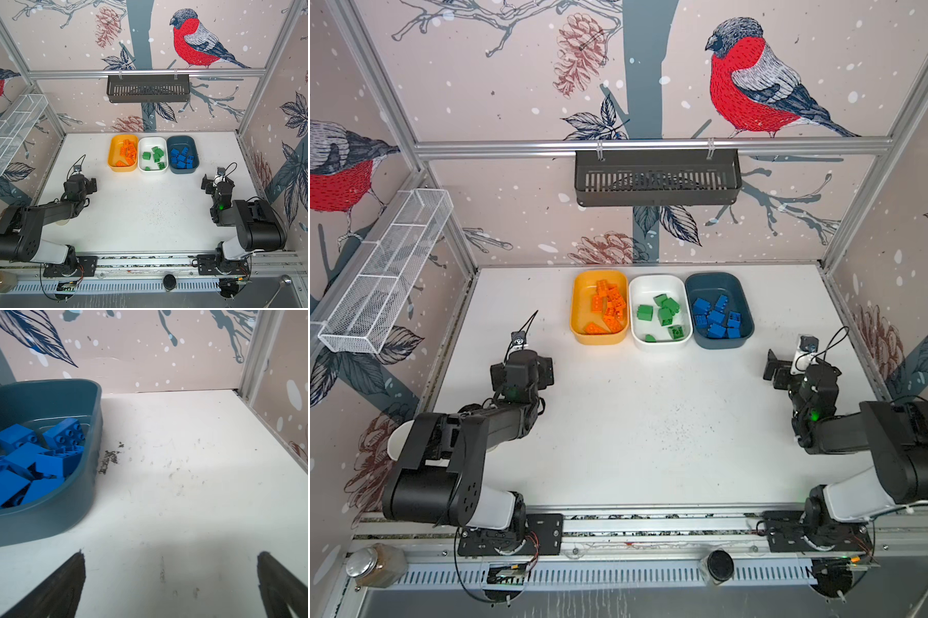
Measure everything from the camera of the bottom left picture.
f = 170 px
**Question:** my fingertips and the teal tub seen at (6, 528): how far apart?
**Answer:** 13.3 cm

